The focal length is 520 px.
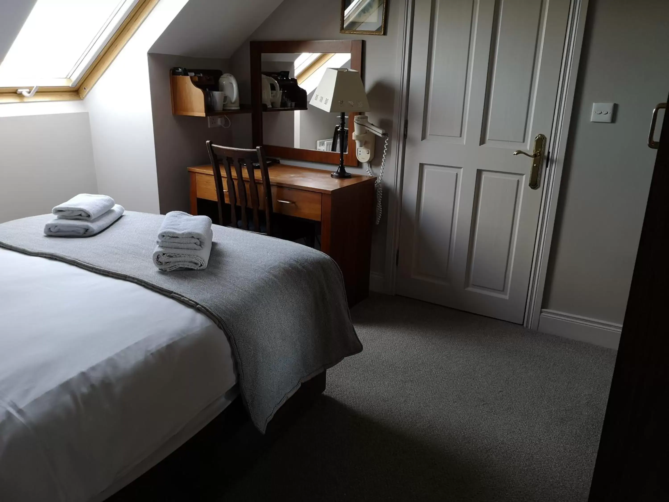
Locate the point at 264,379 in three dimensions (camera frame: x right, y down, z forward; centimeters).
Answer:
(-21, 39, 160)

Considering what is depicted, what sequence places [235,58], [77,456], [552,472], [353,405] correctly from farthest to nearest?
[235,58]
[353,405]
[552,472]
[77,456]

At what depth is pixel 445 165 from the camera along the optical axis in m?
2.99

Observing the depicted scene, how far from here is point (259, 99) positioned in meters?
3.49

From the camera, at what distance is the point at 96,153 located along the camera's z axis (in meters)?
3.45

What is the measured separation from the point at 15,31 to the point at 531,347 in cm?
306

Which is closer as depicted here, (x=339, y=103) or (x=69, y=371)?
(x=69, y=371)

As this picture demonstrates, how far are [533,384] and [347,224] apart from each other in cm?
128

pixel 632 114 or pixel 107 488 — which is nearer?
pixel 107 488

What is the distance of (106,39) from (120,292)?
2146mm

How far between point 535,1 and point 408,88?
0.77m

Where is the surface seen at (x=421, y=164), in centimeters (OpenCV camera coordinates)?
(51, -51, 307)

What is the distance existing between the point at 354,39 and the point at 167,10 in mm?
1059

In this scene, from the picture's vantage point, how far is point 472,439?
2.04 metres

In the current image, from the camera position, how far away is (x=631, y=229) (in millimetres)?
2578

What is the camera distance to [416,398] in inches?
90.0

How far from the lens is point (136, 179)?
3342 millimetres

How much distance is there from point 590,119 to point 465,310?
126 cm

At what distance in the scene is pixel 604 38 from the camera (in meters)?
2.42

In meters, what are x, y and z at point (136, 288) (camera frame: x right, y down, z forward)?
(-0.61, 0.11, 1.59)

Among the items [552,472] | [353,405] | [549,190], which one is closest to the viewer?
[552,472]

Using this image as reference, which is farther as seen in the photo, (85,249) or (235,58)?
(235,58)

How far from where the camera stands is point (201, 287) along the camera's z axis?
1.61 meters
